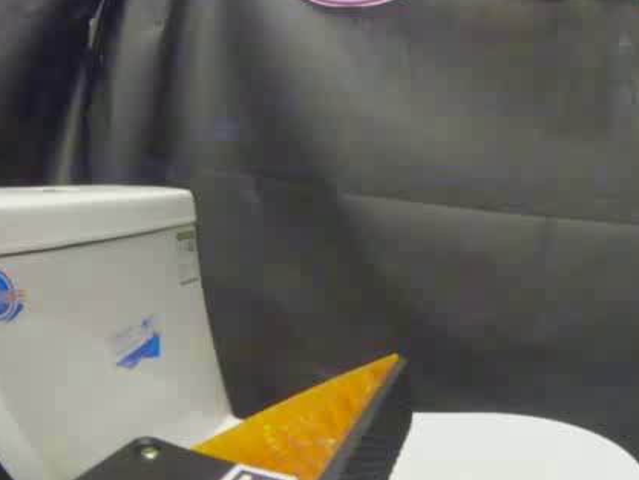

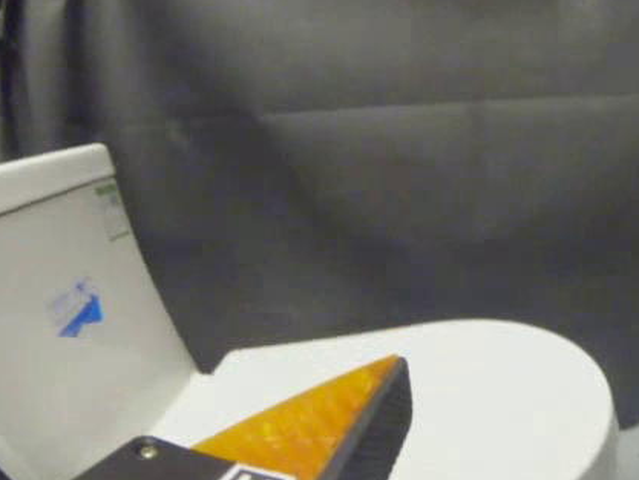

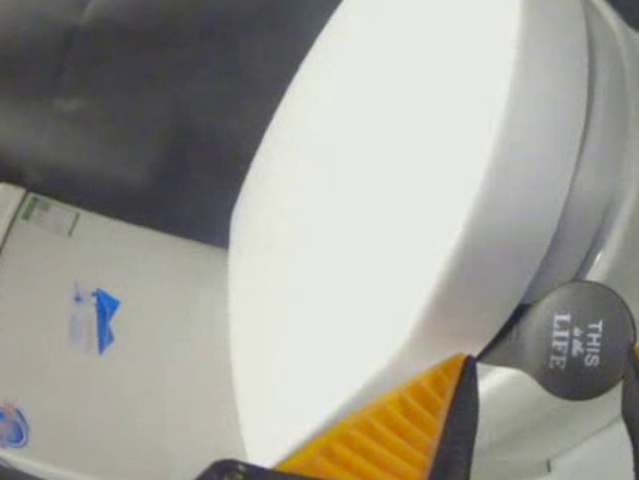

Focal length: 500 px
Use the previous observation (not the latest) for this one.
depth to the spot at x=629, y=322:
623 mm
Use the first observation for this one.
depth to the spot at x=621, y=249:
571 mm
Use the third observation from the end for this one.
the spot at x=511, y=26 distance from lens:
575 mm
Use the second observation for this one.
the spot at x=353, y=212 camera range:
653 mm
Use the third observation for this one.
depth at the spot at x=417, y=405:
123 mm
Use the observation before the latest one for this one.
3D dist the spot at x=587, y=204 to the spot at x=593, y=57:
222 mm
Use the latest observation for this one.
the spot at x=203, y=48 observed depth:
543 mm
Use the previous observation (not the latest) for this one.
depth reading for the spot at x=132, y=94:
659 mm
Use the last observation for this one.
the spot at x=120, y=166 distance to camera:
671 mm
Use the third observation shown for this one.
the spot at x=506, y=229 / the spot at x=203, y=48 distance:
509 mm
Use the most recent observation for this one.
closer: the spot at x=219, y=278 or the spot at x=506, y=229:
the spot at x=506, y=229
